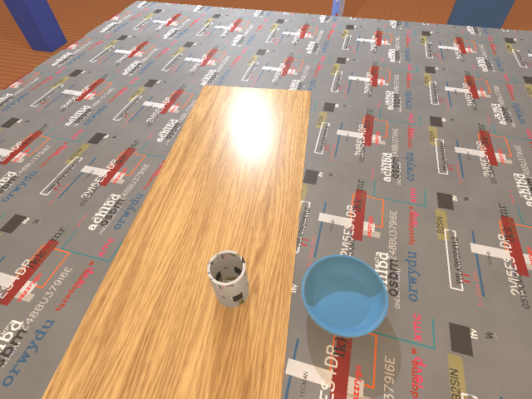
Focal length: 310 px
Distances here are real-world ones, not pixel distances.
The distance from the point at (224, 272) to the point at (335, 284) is 11 cm.
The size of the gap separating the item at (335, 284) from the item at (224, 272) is 5 cm.
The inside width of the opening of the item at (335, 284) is 8 cm.
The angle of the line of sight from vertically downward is 40 degrees.
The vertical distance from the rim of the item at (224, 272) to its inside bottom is 5 cm.
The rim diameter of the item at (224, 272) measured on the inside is 3 cm.
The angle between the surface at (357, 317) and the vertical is 90 degrees.
